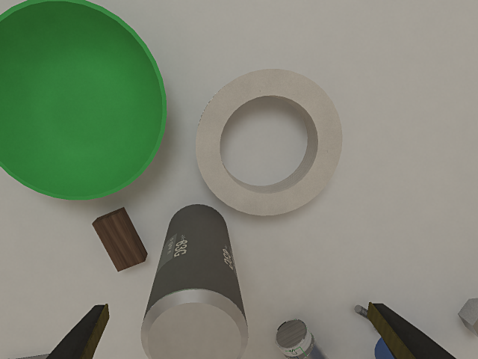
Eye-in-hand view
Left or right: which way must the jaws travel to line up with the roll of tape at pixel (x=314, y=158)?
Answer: right
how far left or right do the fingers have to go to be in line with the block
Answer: left: 0.084 metres
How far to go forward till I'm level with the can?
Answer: 0.035 metres
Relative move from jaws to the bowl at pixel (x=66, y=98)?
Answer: left: 0.123 metres, then up: 0.067 metres, then forward: 0.163 metres
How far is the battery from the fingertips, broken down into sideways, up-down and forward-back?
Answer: right: 0.072 metres, then down: 0.143 metres, then forward: 0.134 metres
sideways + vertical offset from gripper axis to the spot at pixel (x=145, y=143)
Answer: left: 0.058 metres, then up: 0.033 metres
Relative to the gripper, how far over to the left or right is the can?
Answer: left: 0.015 metres
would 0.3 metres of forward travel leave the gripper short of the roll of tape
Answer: no
